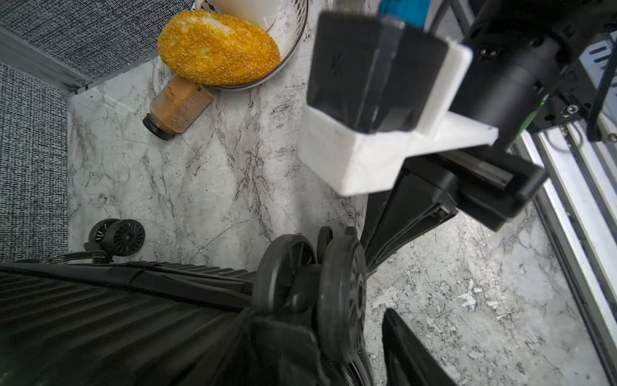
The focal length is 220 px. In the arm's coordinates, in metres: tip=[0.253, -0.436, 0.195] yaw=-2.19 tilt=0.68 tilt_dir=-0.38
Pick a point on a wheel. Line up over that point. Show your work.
Wheel: pixel (268, 290)
Where the gripper would land: (315, 319)
Offset right in the image ≈ -0.016 m
Offset up in the image ≈ 0.013 m
Image right, in the arm's axes = (cos(yaw), sin(yaw)) = (cos(-2.19), sin(-2.19)) = (-0.580, -0.814)
Image up, in the arm's axes = (-sin(yaw), cos(yaw)) = (0.814, -0.580)
Move = offset right × image right + offset up × image up = -0.016 × (-0.580, -0.814) + 0.013 × (0.814, -0.580) = (0.020, 0.005) m
Target = tip + move = (0.253, -0.436) + (0.020, 0.005) = (0.273, -0.431) m
Length of the move = √(0.020² + 0.005²) = 0.021 m
Lined up before moving (within 0.02 m)? 0.021 ≥ 0.02, so no
